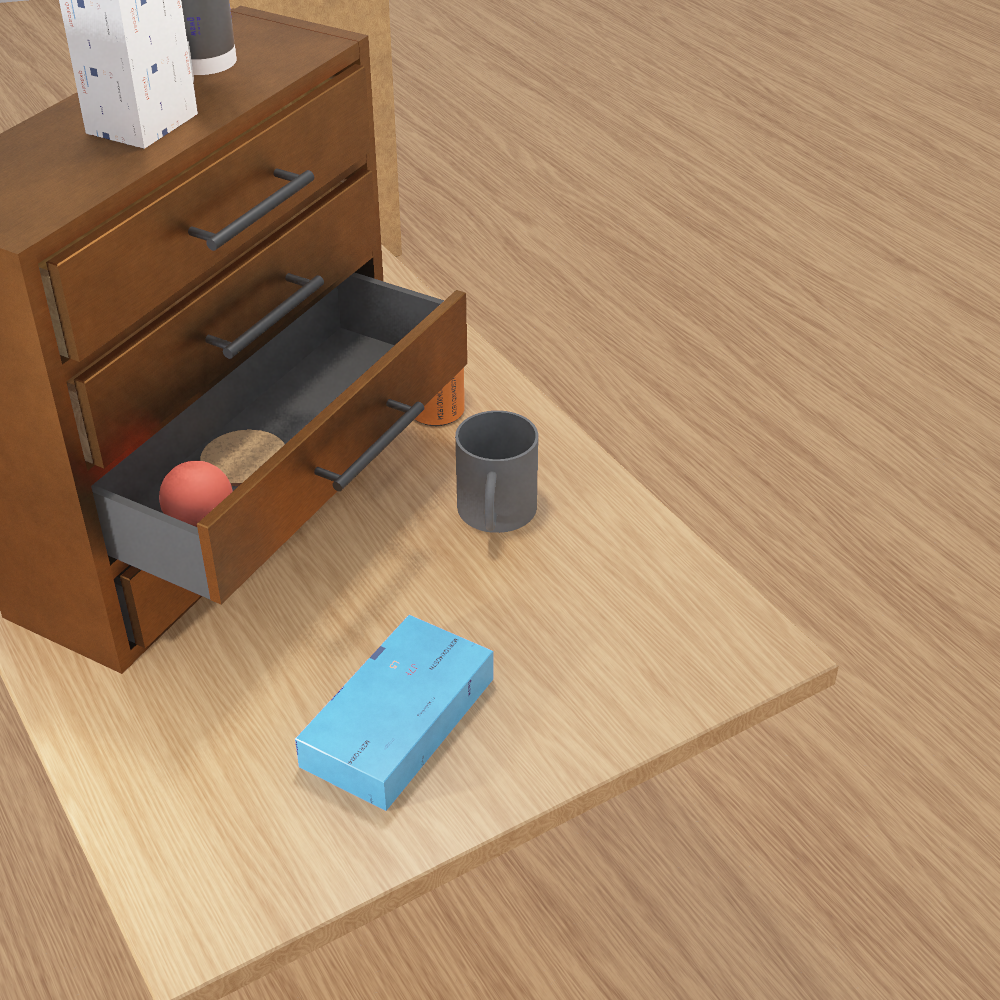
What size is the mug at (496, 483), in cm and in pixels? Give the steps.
Real span ≈ 13.1 cm
Opposite edges: (496, 410), (496, 532)
Span in pixels = 532 - 410 = 122 px
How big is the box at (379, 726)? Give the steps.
Real span ≈ 18.5 cm
Opposite edges: (333, 784), (454, 634)
Span in pixels = √((454 - 333)² + (784 - 634)²) = 193 px
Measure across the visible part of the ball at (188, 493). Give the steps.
Real span ≈ 6.1 cm
Opposite edges: (167, 514), (215, 467)
Span in pixels = √((215 - 167)² + (514 - 467)²) = 67 px
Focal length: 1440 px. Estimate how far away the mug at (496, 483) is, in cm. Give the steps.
Distance = focal length × real span / span in pixels = 1440 × 13.1 / 122 = 154.6 cm
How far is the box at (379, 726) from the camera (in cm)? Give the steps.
Distance = focal length × real span / span in pixels = 1440 × 18.5 / 193 = 138.0 cm
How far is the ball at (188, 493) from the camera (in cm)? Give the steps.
Distance = focal length × real span / span in pixels = 1440 × 6.1 / 67 = 131.1 cm
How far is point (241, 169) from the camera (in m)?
1.271
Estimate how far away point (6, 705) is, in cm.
223.3
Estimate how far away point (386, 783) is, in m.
1.233
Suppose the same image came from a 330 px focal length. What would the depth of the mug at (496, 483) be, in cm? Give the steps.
Distance = focal length × real span / span in pixels = 330 × 13.1 / 122 = 35.4 cm
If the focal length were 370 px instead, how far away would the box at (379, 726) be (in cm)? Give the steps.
Distance = focal length × real span / span in pixels = 370 × 18.5 / 193 = 35.5 cm
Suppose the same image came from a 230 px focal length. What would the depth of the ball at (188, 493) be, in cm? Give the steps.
Distance = focal length × real span / span in pixels = 230 × 6.1 / 67 = 20.9 cm
